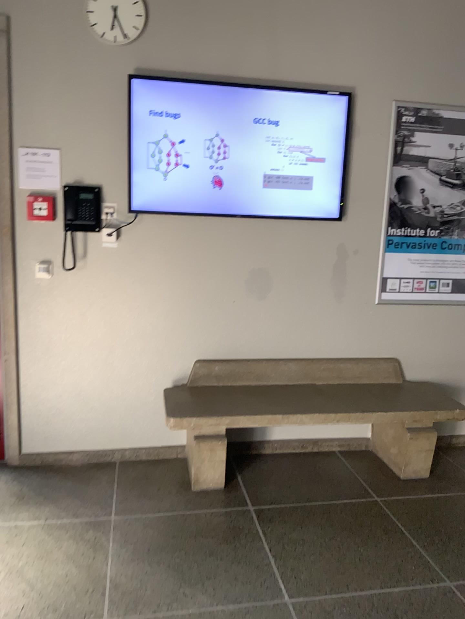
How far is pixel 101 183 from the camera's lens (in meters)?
2.90

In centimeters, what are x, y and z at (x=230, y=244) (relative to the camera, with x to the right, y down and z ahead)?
(-2, -38, 309)

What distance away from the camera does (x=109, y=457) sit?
3148 millimetres

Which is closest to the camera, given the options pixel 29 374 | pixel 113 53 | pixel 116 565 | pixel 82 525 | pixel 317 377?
pixel 116 565

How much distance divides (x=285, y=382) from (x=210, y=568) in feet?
4.03

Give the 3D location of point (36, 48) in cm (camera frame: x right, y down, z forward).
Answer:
(-103, -136, 272)

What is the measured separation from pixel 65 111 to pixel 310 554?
253 centimetres

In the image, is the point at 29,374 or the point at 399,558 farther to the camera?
the point at 29,374

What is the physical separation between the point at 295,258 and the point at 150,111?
118cm

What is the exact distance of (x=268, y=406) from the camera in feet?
9.35

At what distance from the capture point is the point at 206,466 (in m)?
2.79

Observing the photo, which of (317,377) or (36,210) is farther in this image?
(317,377)

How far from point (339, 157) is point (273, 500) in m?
1.99

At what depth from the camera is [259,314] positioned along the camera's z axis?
10.5 ft

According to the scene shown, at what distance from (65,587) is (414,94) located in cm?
316

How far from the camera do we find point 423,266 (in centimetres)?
333

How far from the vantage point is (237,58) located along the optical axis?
9.59 ft

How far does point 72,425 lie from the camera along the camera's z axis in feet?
10.1

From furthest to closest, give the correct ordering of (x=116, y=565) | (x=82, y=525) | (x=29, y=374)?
(x=29, y=374), (x=82, y=525), (x=116, y=565)

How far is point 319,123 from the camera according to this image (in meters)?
3.02

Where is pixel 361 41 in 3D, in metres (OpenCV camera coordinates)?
(0.74, -1.55, 3.03)

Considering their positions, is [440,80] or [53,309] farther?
[440,80]

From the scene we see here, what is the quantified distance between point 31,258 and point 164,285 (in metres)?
0.75
